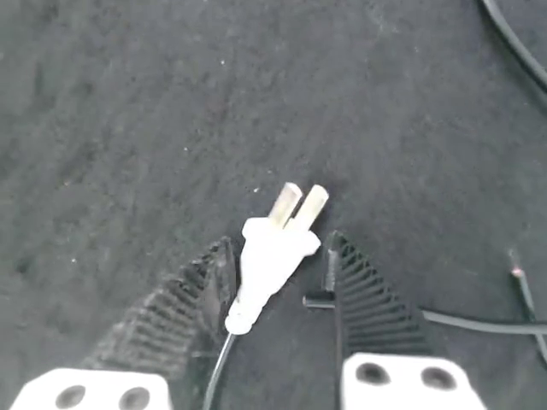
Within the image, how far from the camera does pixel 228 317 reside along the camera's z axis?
12.1cm

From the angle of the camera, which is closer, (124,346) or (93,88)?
(124,346)

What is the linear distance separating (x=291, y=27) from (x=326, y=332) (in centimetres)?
9.7

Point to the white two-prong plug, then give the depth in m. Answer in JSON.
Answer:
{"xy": [269, 256], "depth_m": 0.113}

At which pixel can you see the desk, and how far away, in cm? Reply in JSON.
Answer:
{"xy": [102, 102], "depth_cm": 11.1}

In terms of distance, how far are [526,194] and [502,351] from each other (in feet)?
0.184

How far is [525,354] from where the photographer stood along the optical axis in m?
0.138

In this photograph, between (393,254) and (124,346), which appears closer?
(124,346)

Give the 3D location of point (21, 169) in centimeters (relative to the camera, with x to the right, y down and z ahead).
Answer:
(-7.1, -0.9, 11.2)

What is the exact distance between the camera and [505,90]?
0.397 ft

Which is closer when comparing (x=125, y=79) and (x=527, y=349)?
(x=125, y=79)

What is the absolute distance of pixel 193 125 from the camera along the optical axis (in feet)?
0.376

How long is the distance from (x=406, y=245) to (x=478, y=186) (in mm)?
30

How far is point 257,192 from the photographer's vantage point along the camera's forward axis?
120mm

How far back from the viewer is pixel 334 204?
0.123 meters

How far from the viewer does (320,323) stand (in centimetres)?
12.9

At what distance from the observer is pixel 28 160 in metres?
0.112

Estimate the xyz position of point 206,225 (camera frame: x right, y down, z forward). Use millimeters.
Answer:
(-19, 8, 120)

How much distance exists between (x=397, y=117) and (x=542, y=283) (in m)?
0.078
